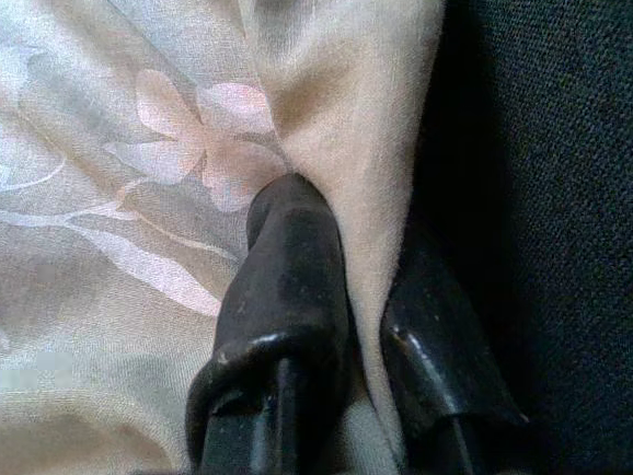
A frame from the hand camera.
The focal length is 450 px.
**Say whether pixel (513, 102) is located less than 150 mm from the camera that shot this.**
yes

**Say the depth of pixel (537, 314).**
around 76 mm

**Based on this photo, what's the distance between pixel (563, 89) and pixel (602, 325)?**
around 37 mm

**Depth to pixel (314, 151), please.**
around 77 mm

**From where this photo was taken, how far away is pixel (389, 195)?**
around 62 mm

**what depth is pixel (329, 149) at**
around 73 mm

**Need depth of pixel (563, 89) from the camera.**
around 65 mm

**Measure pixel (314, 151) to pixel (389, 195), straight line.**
around 20 mm

